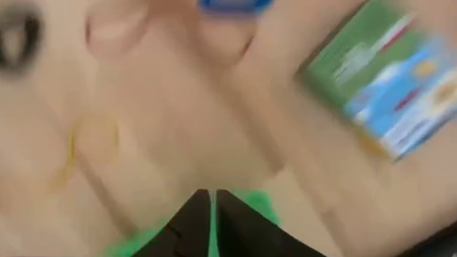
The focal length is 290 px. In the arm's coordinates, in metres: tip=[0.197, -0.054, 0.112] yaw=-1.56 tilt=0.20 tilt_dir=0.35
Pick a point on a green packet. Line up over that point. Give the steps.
Green packet: pixel (387, 74)
Where the gripper would land: (213, 147)
Error right in the picture ≈ 0.118 m
Error up in the picture ≈ 0.056 m
Picture right, in the arm's axes = (cos(yaw), sin(yaw)) = (cos(-1.56), sin(-1.56)) = (0.011, -1.000)
Picture up, in the arm's axes = (-sin(yaw), cos(yaw)) = (1.000, 0.011)
Move = error right · picture right + error up · picture up = 0.118 · (0.011, -1.000) + 0.056 · (1.000, 0.011) = (0.057, -0.117) m
Goal = tip + move = (0.197, -0.054) + (0.057, -0.117) = (0.254, -0.171) m
Distance to move = √(0.057² + (-0.117)²) = 0.130 m
Lined up to begin with (within 0.02 m)? 0.130 ≥ 0.02, so no
